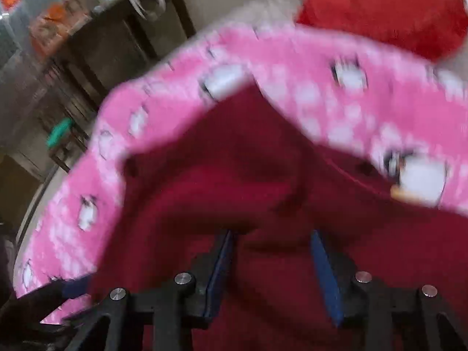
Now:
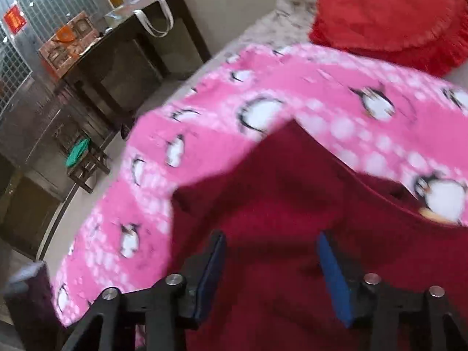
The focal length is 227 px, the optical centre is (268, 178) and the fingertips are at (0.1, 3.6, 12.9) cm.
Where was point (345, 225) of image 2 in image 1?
[304, 199]
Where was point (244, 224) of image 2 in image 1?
[192, 191]
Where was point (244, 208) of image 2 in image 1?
[193, 174]
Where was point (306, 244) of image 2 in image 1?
[260, 218]
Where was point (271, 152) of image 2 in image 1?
[225, 117]
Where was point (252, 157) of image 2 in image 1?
[205, 121]
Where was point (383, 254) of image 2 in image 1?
[346, 235]
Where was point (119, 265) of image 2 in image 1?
[77, 238]
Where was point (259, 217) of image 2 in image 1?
[209, 184]
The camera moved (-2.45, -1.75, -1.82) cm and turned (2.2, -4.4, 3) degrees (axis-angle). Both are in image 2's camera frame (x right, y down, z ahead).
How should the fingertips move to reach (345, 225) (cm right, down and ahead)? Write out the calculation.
Match in image 1: (304, 199)
Lens distortion: too large to triangulate
Depth by eye: about 13.8 cm
Right of the camera: about 5.0 cm
Down from the camera: about 3.0 cm
Offset = (right, down, depth) - fingertips = (5.0, 3.0, 13.8) - (0.1, 3.6, 12.9) = (4.9, -0.6, 0.9) cm
Between the fingers? maybe
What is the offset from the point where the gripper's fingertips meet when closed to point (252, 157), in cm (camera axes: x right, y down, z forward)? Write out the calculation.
Match in image 1: (205, 121)
Lens distortion: too large to triangulate
Depth by eye: about 17.0 cm
Right of the camera = (x - centre x) * depth / focal length = (252 - 268) * 17.0 / 227 = -1.2 cm
Down from the camera = (y - centre y) * depth / focal length = (157 - 178) * 17.0 / 227 = -1.6 cm
Offset = (right, down, depth) - fingertips = (-1.2, -1.6, 17.0) - (0.1, 3.6, 12.9) = (-1.3, -5.2, 4.1) cm
Between the fingers? no
